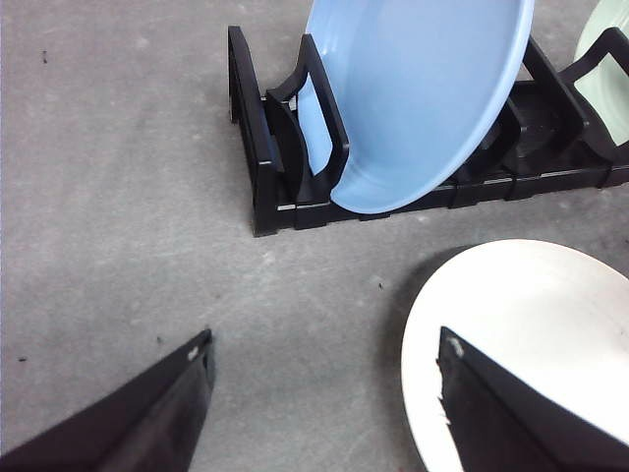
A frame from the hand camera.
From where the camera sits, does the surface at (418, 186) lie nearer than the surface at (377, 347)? Yes.
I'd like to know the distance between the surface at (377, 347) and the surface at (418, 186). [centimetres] 11.1 cm.
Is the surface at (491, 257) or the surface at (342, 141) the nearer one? The surface at (342, 141).
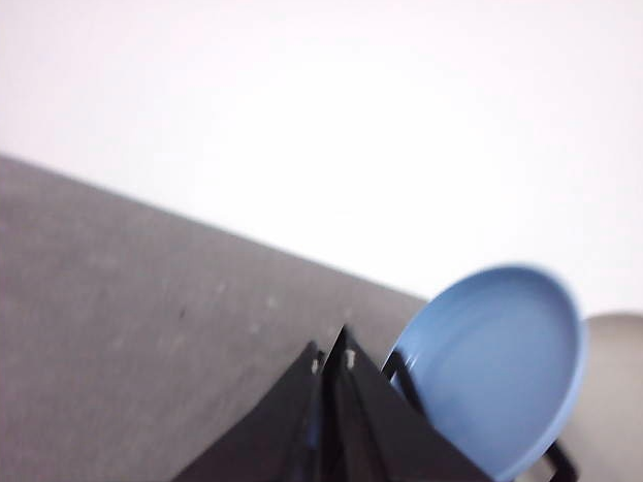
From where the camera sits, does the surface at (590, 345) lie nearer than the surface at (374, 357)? Yes.
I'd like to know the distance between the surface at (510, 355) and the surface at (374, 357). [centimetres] 22.2 cm.
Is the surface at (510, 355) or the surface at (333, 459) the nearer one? The surface at (333, 459).
